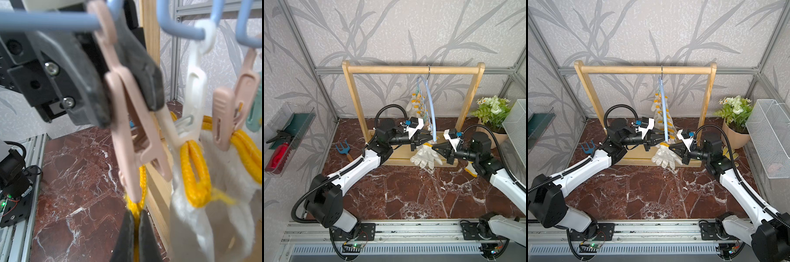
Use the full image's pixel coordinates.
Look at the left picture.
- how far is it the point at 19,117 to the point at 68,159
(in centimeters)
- ~31.3 cm
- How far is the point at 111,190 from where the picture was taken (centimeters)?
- ~44.7 cm
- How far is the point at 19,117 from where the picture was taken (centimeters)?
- ~67.0 cm
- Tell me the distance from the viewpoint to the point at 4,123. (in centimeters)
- ~66.1 cm
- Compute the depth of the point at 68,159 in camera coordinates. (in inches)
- ~22.8 in
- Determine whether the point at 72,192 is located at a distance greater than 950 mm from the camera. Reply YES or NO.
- NO
